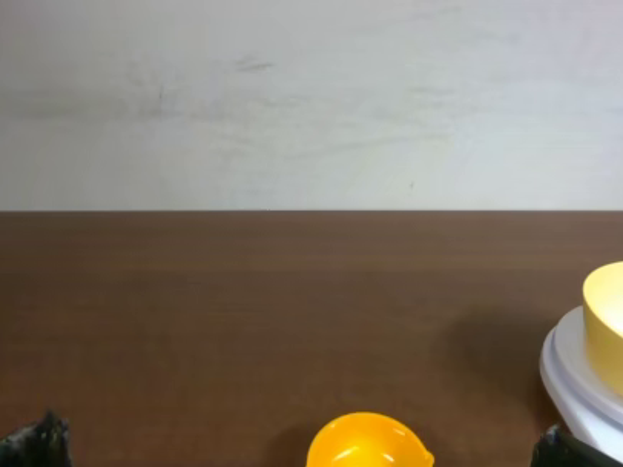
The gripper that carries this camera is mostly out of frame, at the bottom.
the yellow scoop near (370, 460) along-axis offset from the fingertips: 134 millimeters
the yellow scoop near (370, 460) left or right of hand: right
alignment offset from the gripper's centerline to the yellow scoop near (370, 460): right 36 millimeters, then down 142 millimeters
